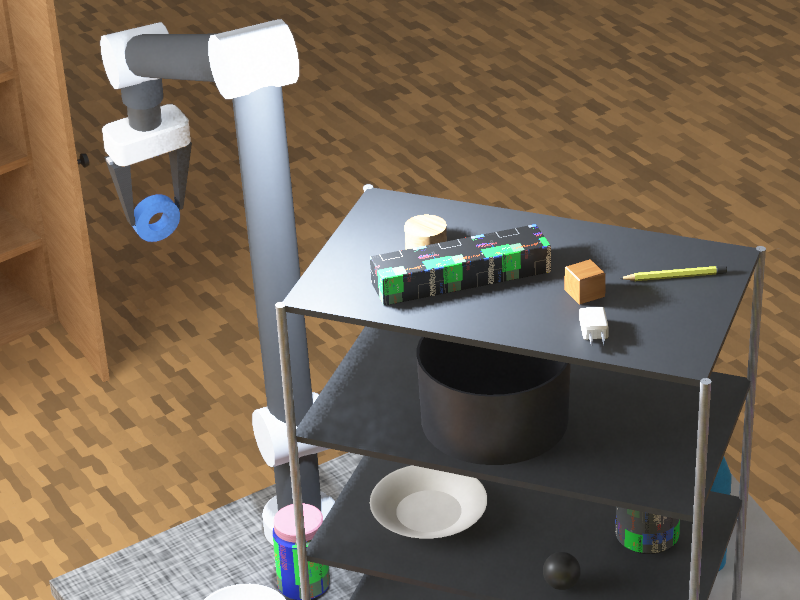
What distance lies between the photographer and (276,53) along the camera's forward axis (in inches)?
89.90

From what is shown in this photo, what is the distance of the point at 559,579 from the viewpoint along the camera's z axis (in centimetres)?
225.8

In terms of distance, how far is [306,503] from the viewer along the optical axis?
8.585 feet

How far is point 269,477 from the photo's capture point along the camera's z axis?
376.0 cm

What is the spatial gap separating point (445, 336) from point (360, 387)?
25.2 cm

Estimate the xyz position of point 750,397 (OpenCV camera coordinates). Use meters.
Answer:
(0.404, 0.112, 2.317)

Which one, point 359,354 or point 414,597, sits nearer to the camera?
point 359,354

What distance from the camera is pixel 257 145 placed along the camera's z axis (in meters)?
2.338

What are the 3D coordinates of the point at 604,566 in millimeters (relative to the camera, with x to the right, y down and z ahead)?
(235, 307, 2313)

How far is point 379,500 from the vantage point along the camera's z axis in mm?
2404

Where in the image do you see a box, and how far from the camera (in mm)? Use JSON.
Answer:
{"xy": [460, 264], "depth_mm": 2146}

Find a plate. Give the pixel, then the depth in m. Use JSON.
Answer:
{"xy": [427, 502], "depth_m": 2.416}

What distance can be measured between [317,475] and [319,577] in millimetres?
142

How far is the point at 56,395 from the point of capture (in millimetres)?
4004

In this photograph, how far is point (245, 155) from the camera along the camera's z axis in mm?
2354

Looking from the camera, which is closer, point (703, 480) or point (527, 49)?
point (703, 480)

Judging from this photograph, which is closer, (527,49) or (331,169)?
(331,169)

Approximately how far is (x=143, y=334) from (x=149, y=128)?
1.401m

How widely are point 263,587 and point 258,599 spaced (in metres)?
0.016
